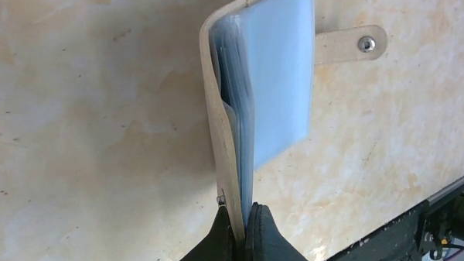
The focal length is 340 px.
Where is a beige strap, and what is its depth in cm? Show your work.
Position in the image: (338, 47)
Edge pixels: (349, 28), (352, 61)
Span in pixels = √((352 - 349)² + (61 - 28)²) = 33 px
Actual span ≈ 2.0 cm
Distance = focal length × actual span / span in pixels = 340 × 2.0 / 33 = 20.6 cm
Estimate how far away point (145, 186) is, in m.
0.176
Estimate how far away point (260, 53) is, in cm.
16.3
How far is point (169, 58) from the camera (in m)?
0.164
